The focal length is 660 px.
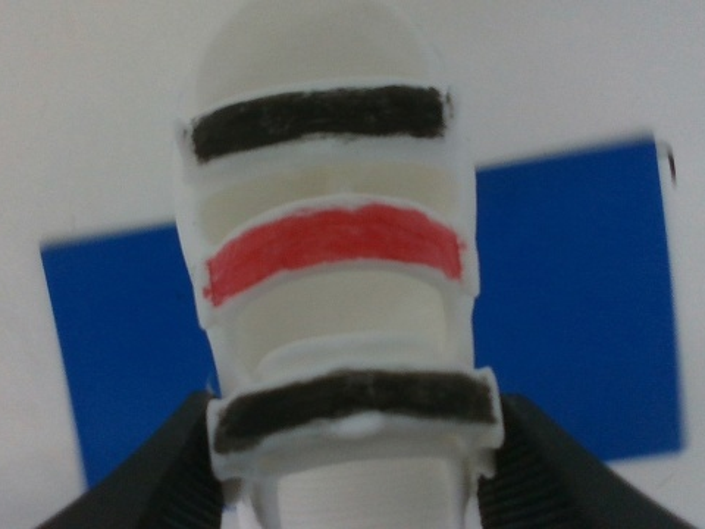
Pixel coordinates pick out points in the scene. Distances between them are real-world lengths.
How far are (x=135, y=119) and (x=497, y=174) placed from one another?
10.3 centimetres

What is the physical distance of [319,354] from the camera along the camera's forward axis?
0.10 m

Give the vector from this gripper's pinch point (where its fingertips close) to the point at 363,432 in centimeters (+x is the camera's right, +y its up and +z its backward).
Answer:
(0.2, 0.7, 2.1)

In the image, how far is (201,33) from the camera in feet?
0.61

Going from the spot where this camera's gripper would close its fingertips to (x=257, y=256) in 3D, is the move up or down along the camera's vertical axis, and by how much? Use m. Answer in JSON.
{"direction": "up", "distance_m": 0.033}

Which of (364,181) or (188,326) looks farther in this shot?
(188,326)

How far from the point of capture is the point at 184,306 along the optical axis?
190 millimetres

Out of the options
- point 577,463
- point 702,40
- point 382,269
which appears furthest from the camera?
point 702,40

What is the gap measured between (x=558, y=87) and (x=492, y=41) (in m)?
0.02

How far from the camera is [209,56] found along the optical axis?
18.4 cm

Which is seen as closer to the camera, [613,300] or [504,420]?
[504,420]

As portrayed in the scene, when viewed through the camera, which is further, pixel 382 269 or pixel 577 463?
pixel 382 269

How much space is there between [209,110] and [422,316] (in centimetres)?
5.2

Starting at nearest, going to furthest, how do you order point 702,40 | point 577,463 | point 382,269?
point 577,463
point 382,269
point 702,40

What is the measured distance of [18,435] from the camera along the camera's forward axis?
7.79 inches

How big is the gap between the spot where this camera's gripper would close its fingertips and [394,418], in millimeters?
22

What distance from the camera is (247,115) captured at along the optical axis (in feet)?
0.37

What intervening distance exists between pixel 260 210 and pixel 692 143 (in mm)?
131

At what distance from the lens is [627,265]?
0.619 ft

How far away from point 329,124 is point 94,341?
11.8 cm

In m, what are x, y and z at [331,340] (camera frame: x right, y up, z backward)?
(-0.003, -0.012, -0.106)

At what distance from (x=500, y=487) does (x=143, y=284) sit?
0.12m

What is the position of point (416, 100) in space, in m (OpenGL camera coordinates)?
(0.011, 0.029, -0.117)

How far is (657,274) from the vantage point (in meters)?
0.19

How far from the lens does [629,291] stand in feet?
0.62

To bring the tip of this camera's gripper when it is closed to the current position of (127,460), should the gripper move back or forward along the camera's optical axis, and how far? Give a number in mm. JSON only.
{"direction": "back", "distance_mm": 31}

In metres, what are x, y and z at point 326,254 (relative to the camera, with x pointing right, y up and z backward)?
(-0.004, 0.002, -0.109)
